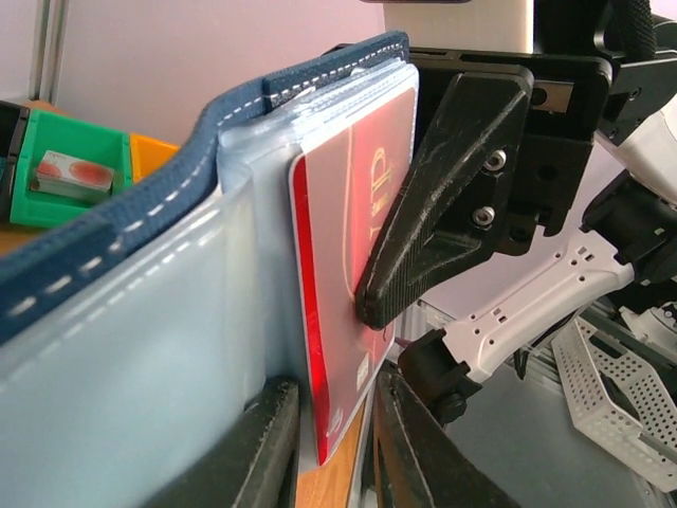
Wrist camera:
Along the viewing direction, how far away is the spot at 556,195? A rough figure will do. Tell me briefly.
Around 0.14 m.

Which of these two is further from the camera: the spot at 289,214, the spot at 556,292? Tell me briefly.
The spot at 556,292, I'd say.

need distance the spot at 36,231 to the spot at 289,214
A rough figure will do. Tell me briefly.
About 0.56 m apart.

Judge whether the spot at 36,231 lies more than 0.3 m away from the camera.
Yes.

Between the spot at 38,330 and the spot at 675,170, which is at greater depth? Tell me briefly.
The spot at 675,170.

